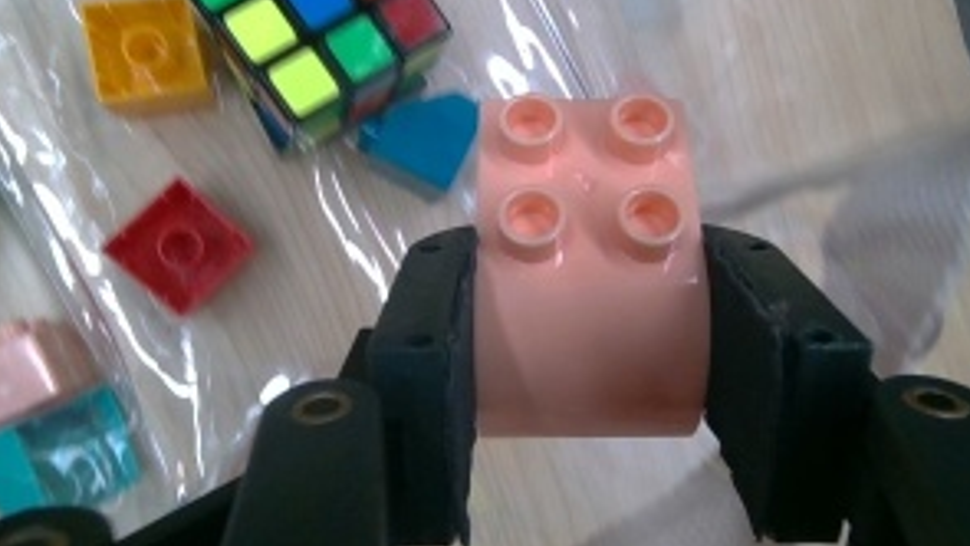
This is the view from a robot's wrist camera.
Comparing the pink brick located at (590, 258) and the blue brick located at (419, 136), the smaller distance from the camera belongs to the pink brick.
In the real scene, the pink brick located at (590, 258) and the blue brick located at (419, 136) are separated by 6.1 inches, point to point.
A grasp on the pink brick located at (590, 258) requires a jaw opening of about 1.2 inches.
